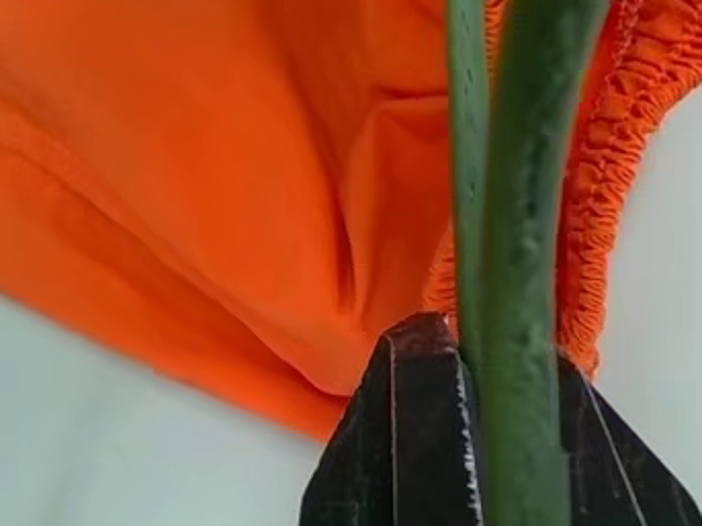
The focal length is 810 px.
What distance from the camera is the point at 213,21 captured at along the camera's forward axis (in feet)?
0.55

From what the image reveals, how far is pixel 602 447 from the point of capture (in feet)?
0.21

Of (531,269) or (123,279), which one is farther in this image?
(123,279)

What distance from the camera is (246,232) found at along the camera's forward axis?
156 mm

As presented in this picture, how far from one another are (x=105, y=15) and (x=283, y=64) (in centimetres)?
4.0

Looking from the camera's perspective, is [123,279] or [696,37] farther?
[123,279]

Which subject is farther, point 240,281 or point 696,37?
point 240,281

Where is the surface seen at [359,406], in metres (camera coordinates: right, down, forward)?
(0.001, 0.013, 0.072)

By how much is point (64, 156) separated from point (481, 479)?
5.94 inches

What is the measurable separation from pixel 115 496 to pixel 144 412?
21 mm

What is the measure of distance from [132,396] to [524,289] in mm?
150

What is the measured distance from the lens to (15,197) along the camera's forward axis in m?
0.19

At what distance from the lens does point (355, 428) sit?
70 mm

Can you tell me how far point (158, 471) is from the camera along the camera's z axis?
19.4 cm

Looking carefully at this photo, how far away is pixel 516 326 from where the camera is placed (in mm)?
65

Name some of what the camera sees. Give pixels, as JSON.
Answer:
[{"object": "wire", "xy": [547, 174]}]

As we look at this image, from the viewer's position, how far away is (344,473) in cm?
6.6

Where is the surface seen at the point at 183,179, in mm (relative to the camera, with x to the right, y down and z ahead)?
(-32, -16, 160)
